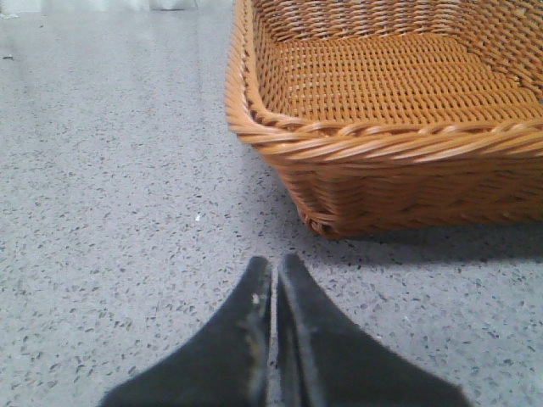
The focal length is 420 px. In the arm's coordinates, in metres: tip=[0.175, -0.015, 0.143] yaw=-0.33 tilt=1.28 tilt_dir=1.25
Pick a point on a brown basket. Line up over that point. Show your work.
Brown basket: pixel (393, 112)
Spot straight below the gripper: (268, 383)
Gap right in the image ≈ 0.085 m
Gap up in the image ≈ 0.188 m
Image right, in the arm's axes = (cos(yaw), sin(yaw)) = (cos(-0.33), sin(-0.33)) = (0.946, -0.324)
Image up, in the arm's axes = (-sin(yaw), cos(yaw)) = (0.324, 0.946)
Move = gap right × image right + gap up × image up = 0.085 × (0.946, -0.324) + 0.188 × (0.324, 0.946) = (0.141, 0.150) m
Goal = tip + move = (0.175, -0.015) + (0.141, 0.150) = (0.316, 0.135) m
Distance to move = √(0.141² + 0.150²) = 0.206 m
Lined up to begin with (within 0.02 m)? 0.206 ≥ 0.02, so no
